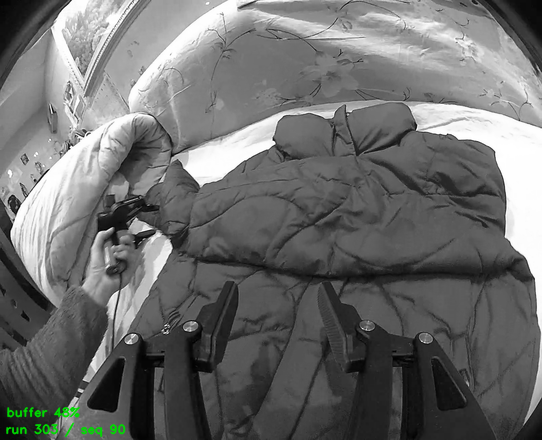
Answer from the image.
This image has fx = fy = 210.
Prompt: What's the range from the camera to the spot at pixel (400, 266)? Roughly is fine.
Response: 6 inches

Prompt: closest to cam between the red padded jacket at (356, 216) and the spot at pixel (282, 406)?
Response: the spot at pixel (282, 406)

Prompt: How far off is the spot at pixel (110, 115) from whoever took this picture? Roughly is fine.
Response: 33 inches

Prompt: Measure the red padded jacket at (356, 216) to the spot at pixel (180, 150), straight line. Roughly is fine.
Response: 25 inches

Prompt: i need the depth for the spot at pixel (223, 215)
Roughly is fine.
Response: 10 inches

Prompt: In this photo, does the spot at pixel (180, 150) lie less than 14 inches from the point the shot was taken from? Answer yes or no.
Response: no

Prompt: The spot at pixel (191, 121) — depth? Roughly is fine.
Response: 20 inches

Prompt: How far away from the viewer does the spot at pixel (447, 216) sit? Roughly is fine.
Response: 6 inches

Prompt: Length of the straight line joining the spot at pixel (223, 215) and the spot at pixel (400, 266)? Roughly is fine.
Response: 8 inches

